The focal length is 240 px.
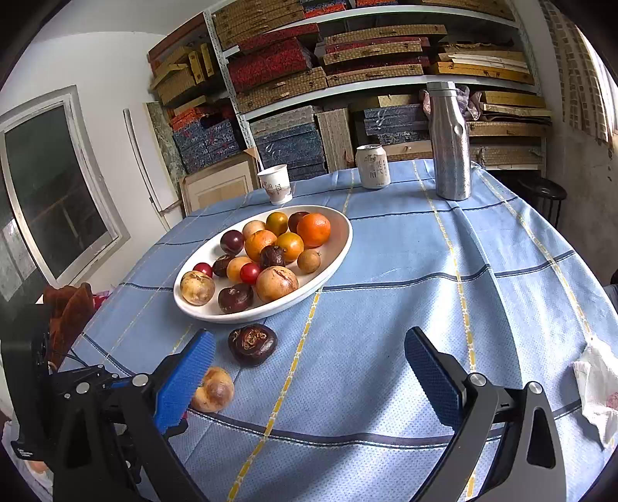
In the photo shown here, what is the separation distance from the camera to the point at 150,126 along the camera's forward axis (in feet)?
3.858

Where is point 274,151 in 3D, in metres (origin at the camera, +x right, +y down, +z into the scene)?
(-0.222, -0.675, 1.321)

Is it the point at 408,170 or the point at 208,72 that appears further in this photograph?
the point at 208,72

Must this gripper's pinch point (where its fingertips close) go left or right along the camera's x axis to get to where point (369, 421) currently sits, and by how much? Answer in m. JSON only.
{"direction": "right", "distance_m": 0.039}

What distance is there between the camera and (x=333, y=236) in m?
0.318

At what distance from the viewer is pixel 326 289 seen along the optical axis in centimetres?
26.4

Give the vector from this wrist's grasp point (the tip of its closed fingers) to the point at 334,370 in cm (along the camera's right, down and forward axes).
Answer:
(1.8, 5.1, 5.1)

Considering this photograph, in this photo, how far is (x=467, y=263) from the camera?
0.228 m

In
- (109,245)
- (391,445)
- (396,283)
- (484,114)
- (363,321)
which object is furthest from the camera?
(109,245)

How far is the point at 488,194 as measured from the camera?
12.97 inches

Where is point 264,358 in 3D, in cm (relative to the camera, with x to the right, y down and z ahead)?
(-4.1, 8.4, 19.6)

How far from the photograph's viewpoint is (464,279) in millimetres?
212

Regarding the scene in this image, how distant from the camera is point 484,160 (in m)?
0.941

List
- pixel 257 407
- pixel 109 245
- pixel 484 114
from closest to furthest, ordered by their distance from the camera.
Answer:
1. pixel 257 407
2. pixel 484 114
3. pixel 109 245

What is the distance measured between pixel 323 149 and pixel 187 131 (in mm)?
1003

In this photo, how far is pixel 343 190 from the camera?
51.3cm

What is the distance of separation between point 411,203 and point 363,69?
1055 mm

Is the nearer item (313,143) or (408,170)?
(408,170)

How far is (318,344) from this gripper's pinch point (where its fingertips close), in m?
0.086

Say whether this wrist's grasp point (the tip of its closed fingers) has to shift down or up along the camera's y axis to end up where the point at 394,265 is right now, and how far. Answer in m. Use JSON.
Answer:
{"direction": "up", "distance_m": 0.035}

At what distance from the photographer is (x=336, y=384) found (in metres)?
0.169

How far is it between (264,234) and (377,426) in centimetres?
26.4

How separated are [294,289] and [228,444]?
0.533 ft

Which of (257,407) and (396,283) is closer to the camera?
(257,407)

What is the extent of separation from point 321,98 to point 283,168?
101.9 cm

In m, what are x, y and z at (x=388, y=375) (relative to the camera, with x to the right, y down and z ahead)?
(0.060, 0.086, 0.162)

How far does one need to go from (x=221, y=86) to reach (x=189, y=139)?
48.1 cm
